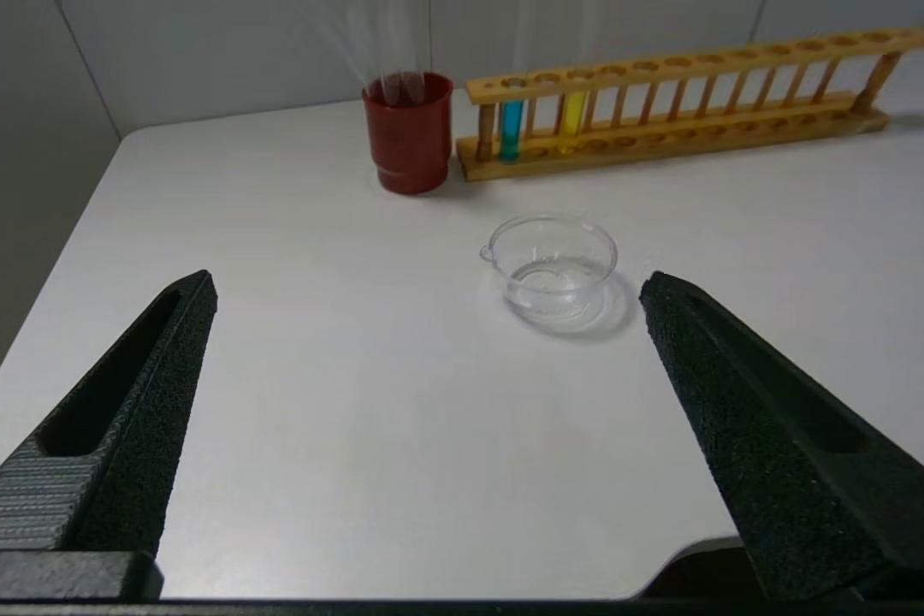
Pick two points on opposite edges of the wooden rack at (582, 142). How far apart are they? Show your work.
Real size ≈ 37.5 cm
Edge pixels: (478, 130), (885, 79)
Size in the image = √((885 − 478)² + (130 − 79)²) = 410 px
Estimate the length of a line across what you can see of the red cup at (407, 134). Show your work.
Real size ≈ 7.3 cm
Edge pixels: (369, 140), (449, 129)
Size in the image = √((449 − 369)² + (140 − 129)²) = 81 px
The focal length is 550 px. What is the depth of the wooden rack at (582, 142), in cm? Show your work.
Distance = focal length × real size ÷ size in the image = 550 × 37.5 ÷ 410 = 50.3 cm
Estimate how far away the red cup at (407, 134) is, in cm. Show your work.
Distance = focal length × real size ÷ size in the image = 550 × 7.3 ÷ 81 = 49.6 cm
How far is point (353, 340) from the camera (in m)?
0.40
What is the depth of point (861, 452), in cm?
7.5
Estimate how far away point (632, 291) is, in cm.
40.3
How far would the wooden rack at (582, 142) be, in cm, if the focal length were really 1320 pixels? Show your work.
Distance = focal length × real size ÷ size in the image = 1320 × 37.5 ÷ 410 = 120.7 cm
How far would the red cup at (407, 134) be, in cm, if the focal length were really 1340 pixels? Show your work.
Distance = focal length × real size ÷ size in the image = 1340 × 7.3 ÷ 81 = 120.8 cm
